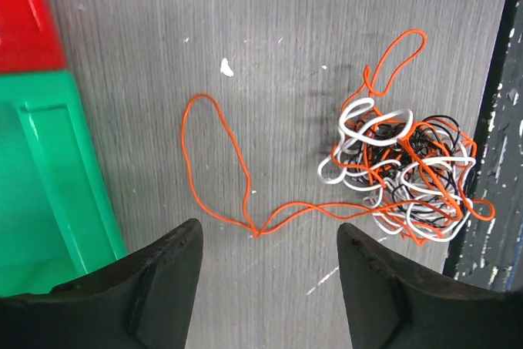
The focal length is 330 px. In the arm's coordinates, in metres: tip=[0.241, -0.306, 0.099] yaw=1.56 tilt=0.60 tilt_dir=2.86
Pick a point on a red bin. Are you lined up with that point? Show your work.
Red bin: pixel (3, 38)
Going straight down, the gripper lands at: (247, 177)
Gap right in the image ≈ -0.106 m
Gap up in the image ≈ 0.080 m
Image right, in the arm's axes = (cos(yaw), sin(yaw)) = (cos(1.56), sin(1.56)) = (0.011, 1.000)
Image up, in the arm's axes = (-sin(yaw), cos(yaw)) = (-1.000, 0.011)
Move = gap right × image right + gap up × image up = -0.106 × (0.011, 1.000) + 0.080 × (-1.000, 0.011) = (-0.081, -0.105) m
Target = tip + move = (0.241, -0.306) + (-0.081, -0.105) = (0.160, -0.411) m
Length of the move = √((-0.081)² + (-0.105)²) = 0.133 m
Lined up (within 0.02 m)? 0.133 ≥ 0.02, so no
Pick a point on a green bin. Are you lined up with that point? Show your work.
Green bin: pixel (35, 236)
Going straight down, the gripper lands at: (247, 177)
Gap right in the image ≈ -0.137 m
Gap up in the image ≈ -0.030 m
Image right, in the arm's axes = (cos(yaw), sin(yaw)) = (cos(1.56), sin(1.56)) = (0.011, 1.000)
Image up, in the arm's axes = (-sin(yaw), cos(yaw)) = (-1.000, 0.011)
Move = gap right × image right + gap up × image up = -0.137 × (0.011, 1.000) + (-0.030) × (-1.000, 0.011) = (0.028, -0.137) m
Target = tip + move = (0.241, -0.306) + (0.028, -0.137) = (0.269, -0.443) m
Length of the move = √(0.028² + (-0.137)²) = 0.140 m
Lined up (within 0.02 m)? 0.140 ≥ 0.02, so no
